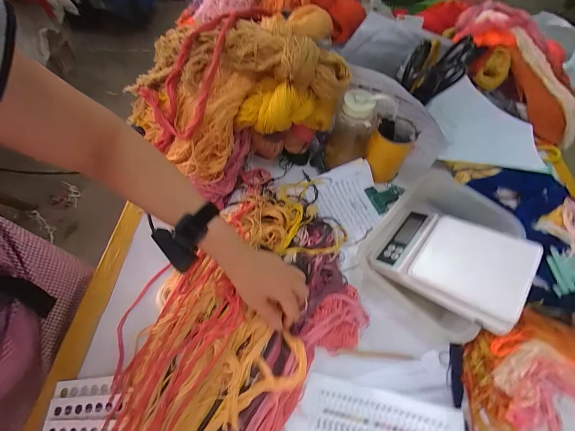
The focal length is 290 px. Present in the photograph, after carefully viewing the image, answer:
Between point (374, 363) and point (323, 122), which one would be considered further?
point (323, 122)

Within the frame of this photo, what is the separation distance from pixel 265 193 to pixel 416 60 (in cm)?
37.4

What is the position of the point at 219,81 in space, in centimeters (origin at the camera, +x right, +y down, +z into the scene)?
(-12.7, -24.9, 52.5)

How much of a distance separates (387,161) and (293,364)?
0.406m

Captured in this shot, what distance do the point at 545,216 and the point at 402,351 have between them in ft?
1.297

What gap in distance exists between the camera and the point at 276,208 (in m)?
0.523

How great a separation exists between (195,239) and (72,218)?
126.4 centimetres

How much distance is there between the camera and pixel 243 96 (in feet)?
1.670

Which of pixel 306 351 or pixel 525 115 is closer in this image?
pixel 306 351

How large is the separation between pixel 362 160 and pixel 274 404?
45.9cm

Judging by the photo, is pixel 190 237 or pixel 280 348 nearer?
pixel 190 237

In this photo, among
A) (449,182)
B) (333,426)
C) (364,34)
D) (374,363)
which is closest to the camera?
(333,426)

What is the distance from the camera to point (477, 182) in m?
0.624

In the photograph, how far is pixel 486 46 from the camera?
666 millimetres

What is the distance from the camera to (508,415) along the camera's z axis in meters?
0.426

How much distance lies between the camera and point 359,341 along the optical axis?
468 mm

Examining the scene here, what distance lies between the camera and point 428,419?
1.348 ft

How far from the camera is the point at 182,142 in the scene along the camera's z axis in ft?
1.799

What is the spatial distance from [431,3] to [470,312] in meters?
0.913

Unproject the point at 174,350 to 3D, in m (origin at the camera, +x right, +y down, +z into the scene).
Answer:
(-0.160, 0.191, 0.411)

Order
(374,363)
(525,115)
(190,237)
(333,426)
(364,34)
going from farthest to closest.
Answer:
(525,115)
(364,34)
(374,363)
(333,426)
(190,237)

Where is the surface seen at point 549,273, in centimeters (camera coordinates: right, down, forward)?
(47.1, 10.5, 52.9)

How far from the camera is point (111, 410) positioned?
39.9 centimetres
